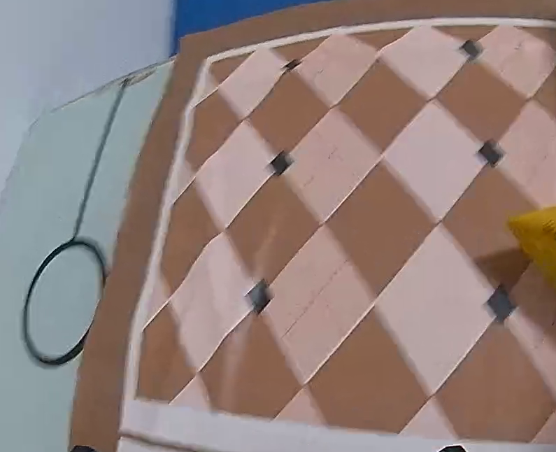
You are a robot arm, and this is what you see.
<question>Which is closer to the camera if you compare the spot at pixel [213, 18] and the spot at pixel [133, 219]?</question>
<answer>spot at pixel [133, 219]</answer>
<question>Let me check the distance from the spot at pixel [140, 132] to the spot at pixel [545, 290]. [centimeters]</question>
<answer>29.9</answer>
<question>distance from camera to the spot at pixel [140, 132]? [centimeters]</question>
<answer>32.8</answer>
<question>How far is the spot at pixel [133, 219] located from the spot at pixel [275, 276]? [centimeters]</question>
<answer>11.8</answer>
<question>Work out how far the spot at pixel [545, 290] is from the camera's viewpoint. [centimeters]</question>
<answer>16.9</answer>
